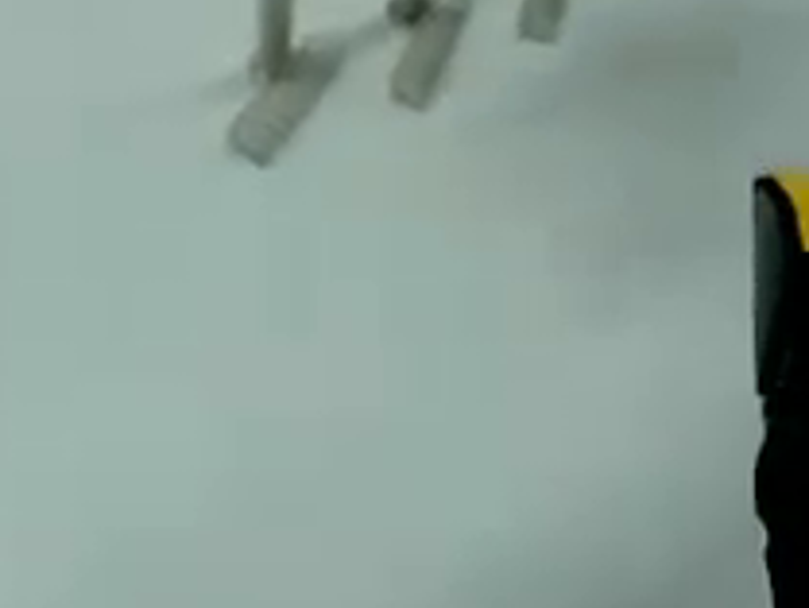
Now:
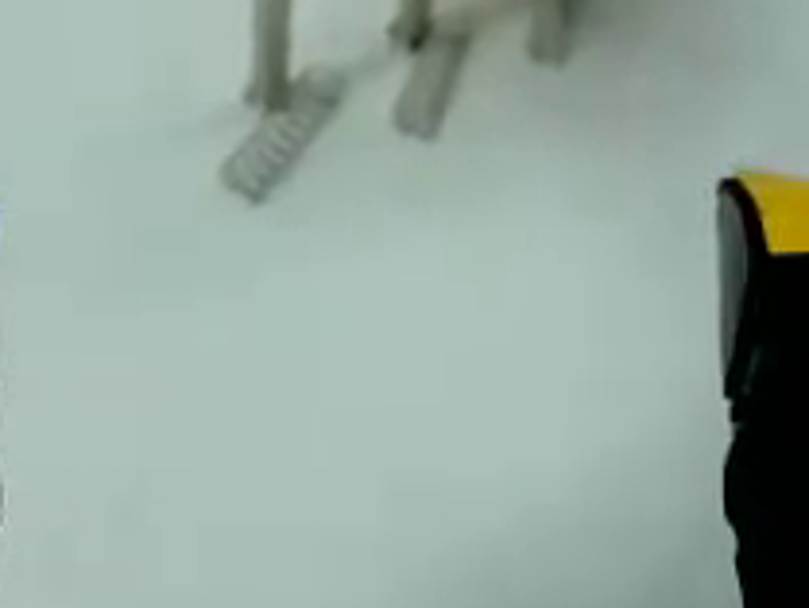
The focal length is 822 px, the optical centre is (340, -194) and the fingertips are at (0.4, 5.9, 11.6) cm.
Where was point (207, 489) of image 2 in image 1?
[204, 442]
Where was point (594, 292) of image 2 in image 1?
[589, 259]
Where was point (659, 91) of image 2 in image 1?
[656, 70]
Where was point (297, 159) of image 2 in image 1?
[299, 127]
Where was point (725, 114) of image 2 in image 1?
[723, 95]
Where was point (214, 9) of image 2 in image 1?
out of view
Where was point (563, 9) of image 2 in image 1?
out of view
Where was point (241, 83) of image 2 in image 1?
[246, 53]
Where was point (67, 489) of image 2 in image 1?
[65, 445]
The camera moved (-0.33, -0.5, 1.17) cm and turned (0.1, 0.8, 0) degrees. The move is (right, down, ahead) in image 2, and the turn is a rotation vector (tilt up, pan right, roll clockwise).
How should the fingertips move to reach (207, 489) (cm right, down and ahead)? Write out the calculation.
Same point in image 1: (204, 442)
Lens distortion: too large to triangulate
Depth by eye ≈ 14.6 cm
Right of the camera ≈ -3.2 cm
Down from the camera ≈ 16.6 cm
From the fingertips = (right, down, depth) - fingertips = (-3.2, 16.6, 14.6) - (0.4, 5.9, 11.6) = (-3.6, 10.7, 3.0) cm
Would closing now pinch that exact spot? no
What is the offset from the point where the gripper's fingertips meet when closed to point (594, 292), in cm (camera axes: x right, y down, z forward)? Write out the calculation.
Same point in image 1: (589, 259)
Lens distortion: too large to triangulate
Depth by eye ≈ 20.3 cm
Right of the camera ≈ 7.4 cm
Down from the camera ≈ 14.3 cm
From the fingertips = (right, down, depth) - fingertips = (7.4, 14.3, 20.3) - (0.4, 5.9, 11.6) = (7.0, 8.4, 8.7) cm
Would closing now pinch that exact spot? no
